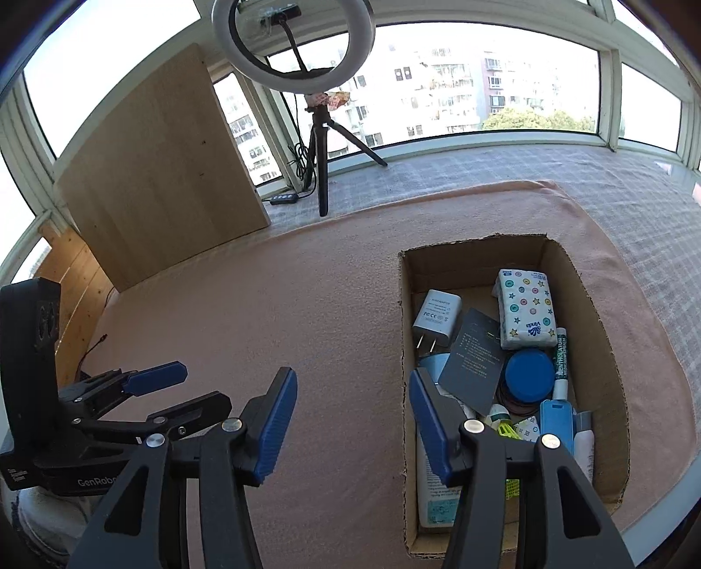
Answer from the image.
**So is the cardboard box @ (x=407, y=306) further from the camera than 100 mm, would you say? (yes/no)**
Yes.

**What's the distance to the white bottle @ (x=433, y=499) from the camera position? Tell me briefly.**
It's 150 mm away.

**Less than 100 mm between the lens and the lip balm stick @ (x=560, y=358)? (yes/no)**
No.

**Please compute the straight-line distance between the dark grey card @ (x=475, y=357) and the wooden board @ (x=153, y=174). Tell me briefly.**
~614 mm

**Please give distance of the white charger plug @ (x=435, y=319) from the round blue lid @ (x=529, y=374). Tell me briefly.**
Approximately 101 mm.

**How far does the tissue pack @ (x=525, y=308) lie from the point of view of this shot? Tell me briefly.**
Around 206 mm.

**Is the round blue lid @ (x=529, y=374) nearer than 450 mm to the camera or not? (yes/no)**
Yes.

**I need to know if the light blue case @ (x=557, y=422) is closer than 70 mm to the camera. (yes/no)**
No.

